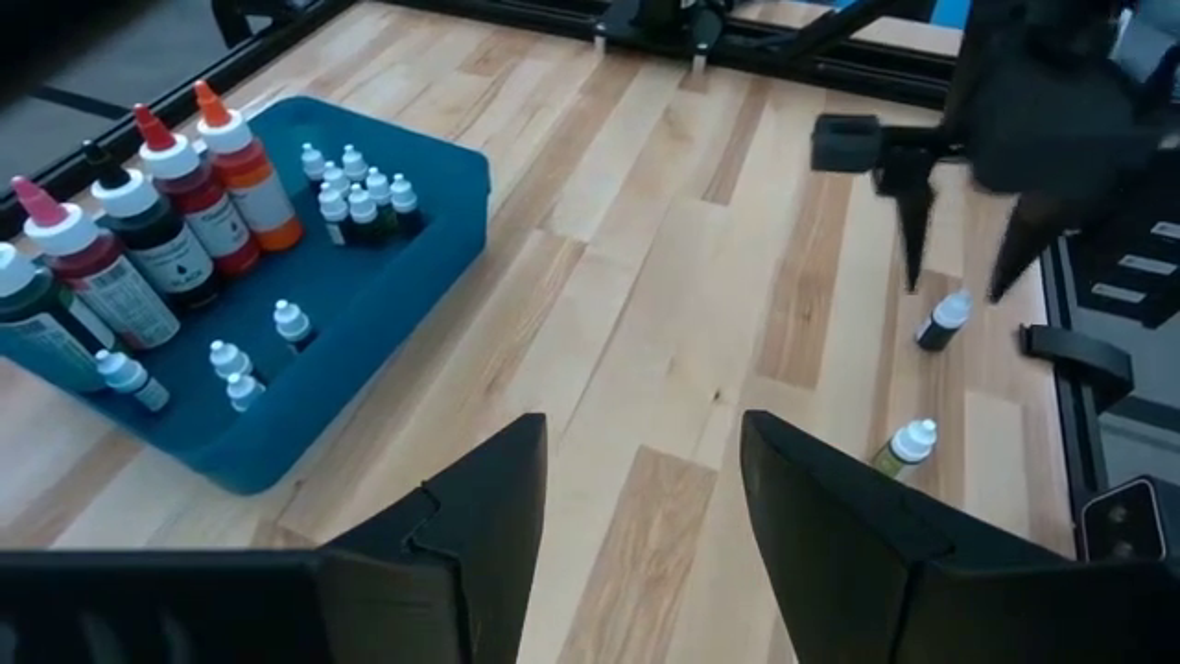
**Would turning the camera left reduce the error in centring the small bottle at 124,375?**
yes

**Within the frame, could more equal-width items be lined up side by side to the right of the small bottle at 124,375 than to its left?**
yes

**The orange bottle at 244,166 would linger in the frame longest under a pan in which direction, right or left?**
left

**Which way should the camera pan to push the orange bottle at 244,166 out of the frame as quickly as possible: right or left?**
right

